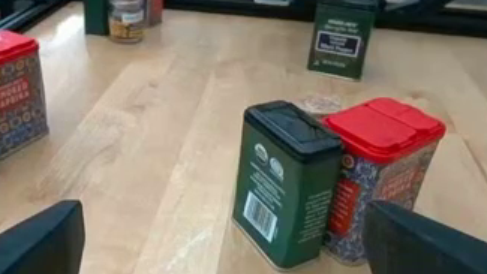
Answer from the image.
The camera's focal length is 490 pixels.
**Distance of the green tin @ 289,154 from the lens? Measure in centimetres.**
25.1 centimetres.

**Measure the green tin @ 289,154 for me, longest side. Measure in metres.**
0.093 metres.

